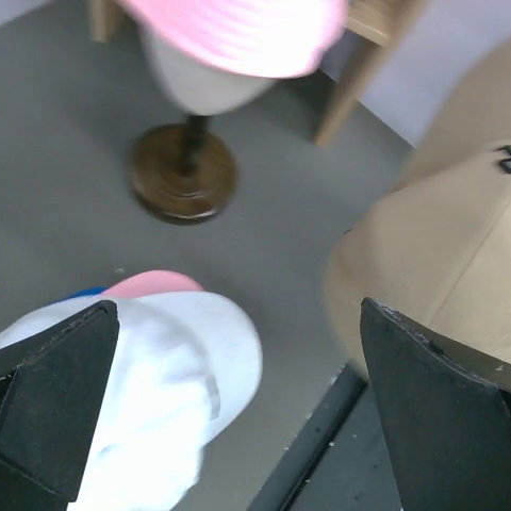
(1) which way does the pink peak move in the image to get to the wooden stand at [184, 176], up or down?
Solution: up
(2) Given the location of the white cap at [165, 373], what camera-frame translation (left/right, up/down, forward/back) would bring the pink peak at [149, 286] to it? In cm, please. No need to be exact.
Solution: 4 cm to the right; 5 cm down; 14 cm back
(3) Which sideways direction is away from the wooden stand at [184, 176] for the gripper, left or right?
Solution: right
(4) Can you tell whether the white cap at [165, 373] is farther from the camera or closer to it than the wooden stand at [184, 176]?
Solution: closer
